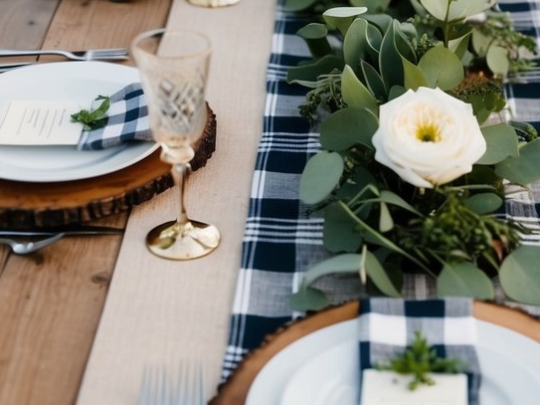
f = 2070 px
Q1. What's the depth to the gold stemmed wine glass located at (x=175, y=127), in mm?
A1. 1780 mm or so.

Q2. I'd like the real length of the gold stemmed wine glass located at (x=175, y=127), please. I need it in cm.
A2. I make the gold stemmed wine glass located at (x=175, y=127) about 19.8 cm.

